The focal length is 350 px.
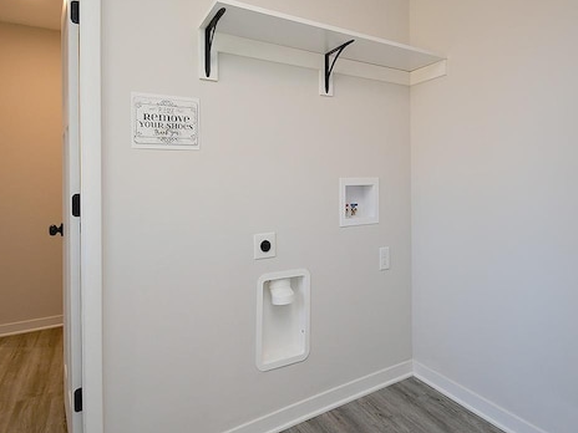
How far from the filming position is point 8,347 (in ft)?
10.1

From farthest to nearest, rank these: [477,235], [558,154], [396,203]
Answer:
[396,203], [477,235], [558,154]

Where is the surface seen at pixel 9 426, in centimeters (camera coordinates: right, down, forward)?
(-146, 109, 209)

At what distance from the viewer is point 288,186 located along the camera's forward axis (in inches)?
71.7

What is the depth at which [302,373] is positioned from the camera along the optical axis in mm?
1955

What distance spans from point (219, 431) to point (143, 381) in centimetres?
46

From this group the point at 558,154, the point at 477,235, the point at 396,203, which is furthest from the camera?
the point at 396,203

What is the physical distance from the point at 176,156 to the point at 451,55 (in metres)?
1.60

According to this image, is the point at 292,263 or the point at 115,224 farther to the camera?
the point at 292,263

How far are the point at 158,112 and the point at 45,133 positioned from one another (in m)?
2.46

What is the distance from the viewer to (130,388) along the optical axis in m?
1.57

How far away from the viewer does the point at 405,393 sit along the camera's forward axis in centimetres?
213

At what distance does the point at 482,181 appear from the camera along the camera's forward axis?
5.83 ft

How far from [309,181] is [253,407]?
1.17 metres

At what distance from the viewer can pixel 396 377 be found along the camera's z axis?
2.26 metres

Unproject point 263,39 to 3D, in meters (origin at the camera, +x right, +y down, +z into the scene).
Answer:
(-0.12, -0.87, 1.64)

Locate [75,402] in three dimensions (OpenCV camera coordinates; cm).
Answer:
(-87, 75, 160)

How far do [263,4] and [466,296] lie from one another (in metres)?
1.91

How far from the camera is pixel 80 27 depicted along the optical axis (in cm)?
137

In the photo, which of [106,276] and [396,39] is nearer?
[106,276]

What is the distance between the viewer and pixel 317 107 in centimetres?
186

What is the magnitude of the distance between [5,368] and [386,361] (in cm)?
263

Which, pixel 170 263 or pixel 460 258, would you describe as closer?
pixel 170 263
